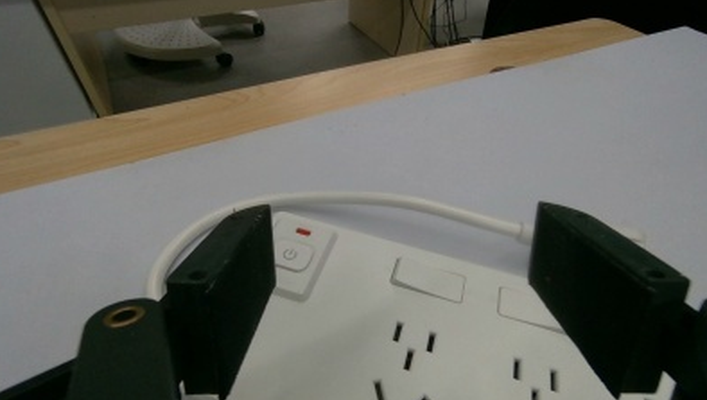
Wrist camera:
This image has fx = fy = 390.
Input: The power button at x=289, y=253 or the point at x=580, y=40, which one's closer?
Output: power button at x=289, y=253
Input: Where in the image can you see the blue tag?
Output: no blue tag in view
Input: How far from the camera would you say the point at x=483, y=78 is in centimeters? Round it. Just the number.
Output: 34
